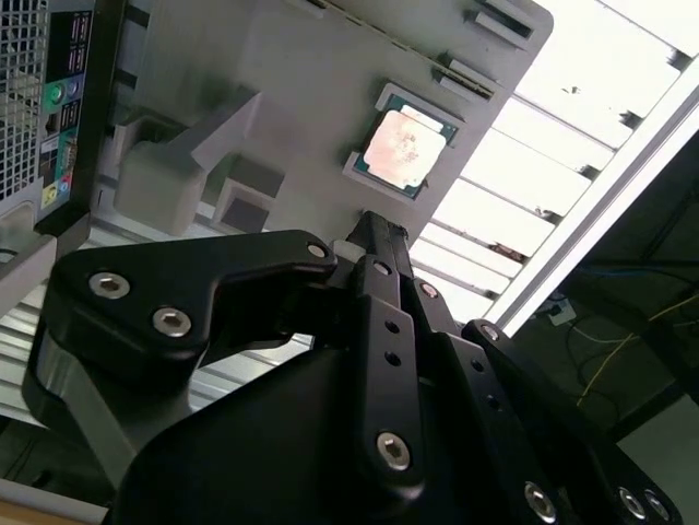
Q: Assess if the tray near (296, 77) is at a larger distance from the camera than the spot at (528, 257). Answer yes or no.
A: No
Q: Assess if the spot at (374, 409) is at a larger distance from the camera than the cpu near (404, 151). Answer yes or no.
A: No
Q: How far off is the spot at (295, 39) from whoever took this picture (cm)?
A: The camera is 25.9cm from the spot at (295, 39).
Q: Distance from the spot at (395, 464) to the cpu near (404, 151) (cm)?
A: Just about 24.0cm.
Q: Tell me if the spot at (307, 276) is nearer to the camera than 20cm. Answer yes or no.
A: Yes
